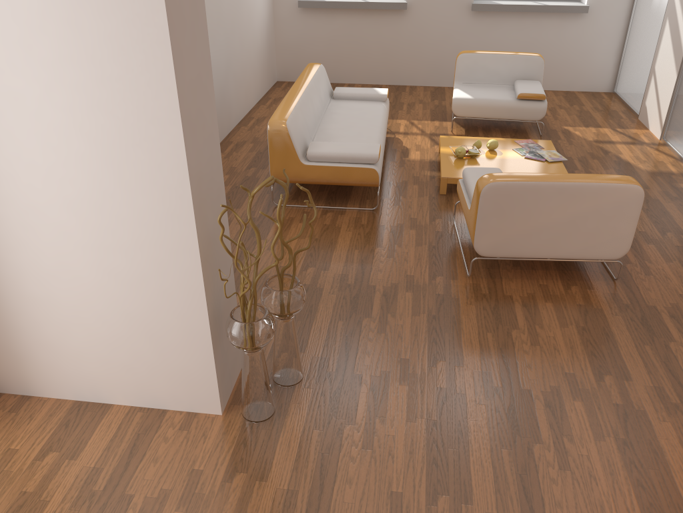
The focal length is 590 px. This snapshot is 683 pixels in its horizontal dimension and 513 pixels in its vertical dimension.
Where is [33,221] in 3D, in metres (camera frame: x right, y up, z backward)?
(-1.17, 0.13, -2.25)

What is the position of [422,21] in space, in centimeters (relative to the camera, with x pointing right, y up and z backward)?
(100, 288, -727)

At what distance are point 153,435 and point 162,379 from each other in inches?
9.3

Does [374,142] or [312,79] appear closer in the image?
[374,142]

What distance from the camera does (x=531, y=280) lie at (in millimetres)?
3606

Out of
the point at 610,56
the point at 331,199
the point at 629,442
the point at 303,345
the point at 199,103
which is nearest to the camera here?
the point at 199,103

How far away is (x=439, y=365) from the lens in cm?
293

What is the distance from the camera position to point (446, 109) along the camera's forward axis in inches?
265

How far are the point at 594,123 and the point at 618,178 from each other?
3351mm

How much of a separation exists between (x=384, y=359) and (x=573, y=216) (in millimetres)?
1381

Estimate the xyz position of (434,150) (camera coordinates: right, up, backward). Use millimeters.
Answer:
(877, 996, -5574)

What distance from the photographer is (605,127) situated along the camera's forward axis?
20.3 feet

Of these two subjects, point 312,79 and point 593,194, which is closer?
point 593,194

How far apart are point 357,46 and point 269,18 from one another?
3.76ft

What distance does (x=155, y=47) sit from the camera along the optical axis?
186cm

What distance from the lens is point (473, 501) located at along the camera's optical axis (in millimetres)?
2256

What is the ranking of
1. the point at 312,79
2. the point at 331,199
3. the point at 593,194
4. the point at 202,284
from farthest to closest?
the point at 312,79
the point at 331,199
the point at 593,194
the point at 202,284

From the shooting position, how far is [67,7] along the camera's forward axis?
6.01 feet

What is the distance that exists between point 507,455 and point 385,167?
3210 mm

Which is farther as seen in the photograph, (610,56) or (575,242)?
(610,56)

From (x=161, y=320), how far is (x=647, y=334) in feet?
8.13

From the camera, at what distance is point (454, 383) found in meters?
2.82

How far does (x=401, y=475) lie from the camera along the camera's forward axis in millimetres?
2357
